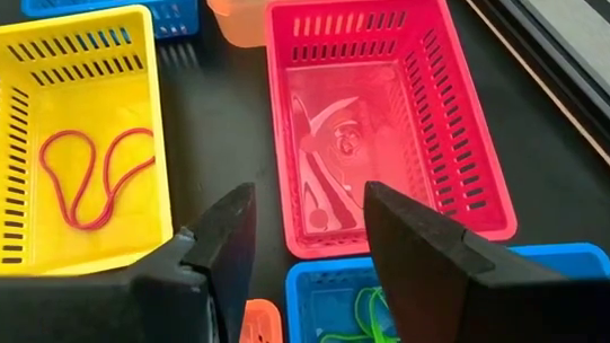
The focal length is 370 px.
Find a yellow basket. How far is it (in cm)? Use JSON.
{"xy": [47, 140], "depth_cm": 24.8}
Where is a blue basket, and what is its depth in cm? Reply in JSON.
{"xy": [341, 296], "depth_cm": 21.6}
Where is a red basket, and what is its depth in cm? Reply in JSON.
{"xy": [373, 116], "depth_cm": 25.8}
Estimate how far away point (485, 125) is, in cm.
19.7
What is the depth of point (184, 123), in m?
0.26
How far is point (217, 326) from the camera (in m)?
0.07
